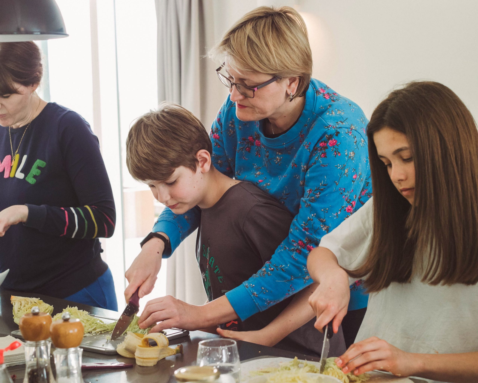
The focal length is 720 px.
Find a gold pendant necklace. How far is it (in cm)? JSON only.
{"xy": [22, 135], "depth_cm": 206.5}
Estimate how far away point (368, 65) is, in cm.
266.2
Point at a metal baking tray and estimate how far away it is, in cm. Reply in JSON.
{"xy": [109, 345], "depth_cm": 151.5}
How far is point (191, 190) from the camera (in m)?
1.753
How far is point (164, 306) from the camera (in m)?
1.566
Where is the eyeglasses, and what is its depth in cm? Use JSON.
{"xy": [241, 86], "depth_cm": 166.8}
